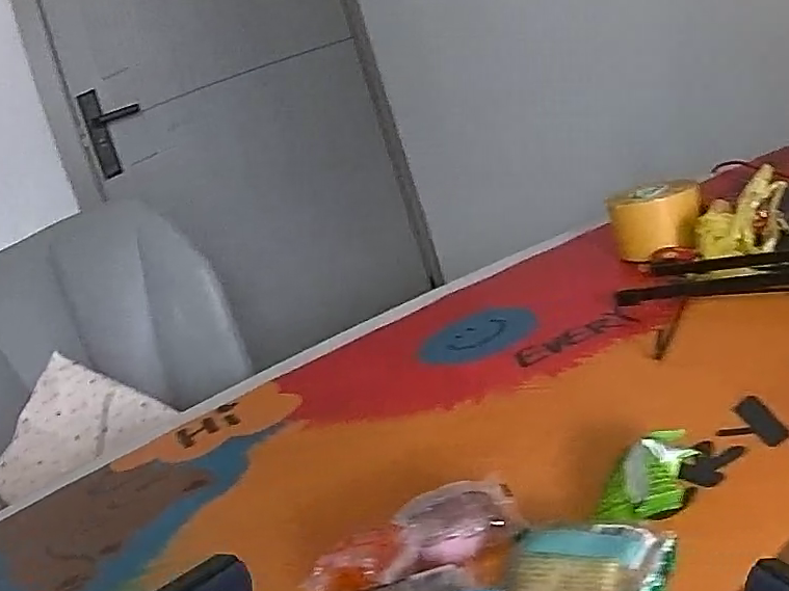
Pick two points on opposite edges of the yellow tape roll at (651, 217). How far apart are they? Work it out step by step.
True size ≈ 7.3 cm
Opposite edges: (615, 232), (700, 208)
Size in pixels = √((700 - 615)² + (232 - 208)²) = 88 px
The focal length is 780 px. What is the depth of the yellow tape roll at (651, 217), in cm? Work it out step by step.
Distance = focal length · true size / size in pixels = 780 · 7.3 / 88 = 64.7 cm
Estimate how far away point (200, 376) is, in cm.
109.8
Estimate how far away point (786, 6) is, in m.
0.84
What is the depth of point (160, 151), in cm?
178.9
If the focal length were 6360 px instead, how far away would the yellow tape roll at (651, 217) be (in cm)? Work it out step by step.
Distance = focal length · true size / size in pixels = 6360 · 7.3 / 88 = 527.6 cm
